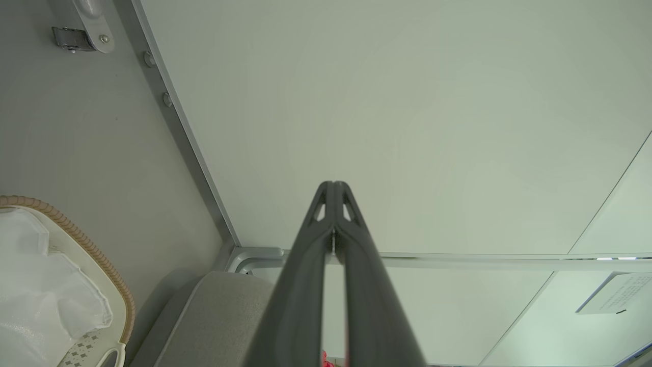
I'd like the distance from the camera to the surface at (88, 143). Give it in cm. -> approximately 45.8 cm
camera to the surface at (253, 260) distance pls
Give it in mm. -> approximately 954 mm
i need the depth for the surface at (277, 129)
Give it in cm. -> approximately 62.6 cm
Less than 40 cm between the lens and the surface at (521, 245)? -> no
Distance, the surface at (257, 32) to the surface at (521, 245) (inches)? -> approximately 37.0 in
